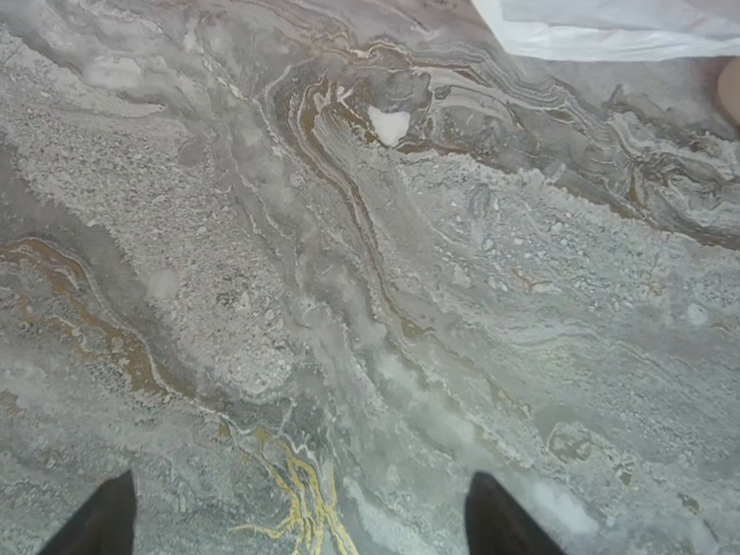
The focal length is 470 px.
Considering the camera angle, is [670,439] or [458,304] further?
[670,439]

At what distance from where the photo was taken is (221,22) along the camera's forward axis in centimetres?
20.8

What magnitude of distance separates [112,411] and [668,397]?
0.252 metres

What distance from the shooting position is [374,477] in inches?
8.25

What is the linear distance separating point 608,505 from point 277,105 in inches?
8.88

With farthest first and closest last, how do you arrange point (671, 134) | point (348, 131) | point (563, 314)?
point (671, 134)
point (563, 314)
point (348, 131)

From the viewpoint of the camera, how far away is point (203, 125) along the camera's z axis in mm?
202

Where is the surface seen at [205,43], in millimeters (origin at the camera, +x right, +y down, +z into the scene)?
(-78, -103, 205)

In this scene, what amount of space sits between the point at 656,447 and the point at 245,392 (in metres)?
0.191

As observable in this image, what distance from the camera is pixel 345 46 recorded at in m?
0.225

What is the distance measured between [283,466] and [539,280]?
0.142m

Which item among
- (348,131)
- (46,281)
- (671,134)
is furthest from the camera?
(671,134)

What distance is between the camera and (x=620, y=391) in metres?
0.248

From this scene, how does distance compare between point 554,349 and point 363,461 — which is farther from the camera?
point 554,349

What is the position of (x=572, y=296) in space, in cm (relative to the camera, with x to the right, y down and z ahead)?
(9.4, 0.7, 24.6)

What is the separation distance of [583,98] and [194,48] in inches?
7.90

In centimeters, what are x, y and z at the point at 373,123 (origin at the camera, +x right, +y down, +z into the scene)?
(0.0, -7.0, 22.5)

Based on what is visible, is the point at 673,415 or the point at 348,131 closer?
the point at 348,131

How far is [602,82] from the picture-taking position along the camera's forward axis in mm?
266

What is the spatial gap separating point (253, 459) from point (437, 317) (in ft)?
0.321

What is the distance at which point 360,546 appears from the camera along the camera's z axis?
0.673 ft

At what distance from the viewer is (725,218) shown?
0.912ft

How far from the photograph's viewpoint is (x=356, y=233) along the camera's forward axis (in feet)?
0.714
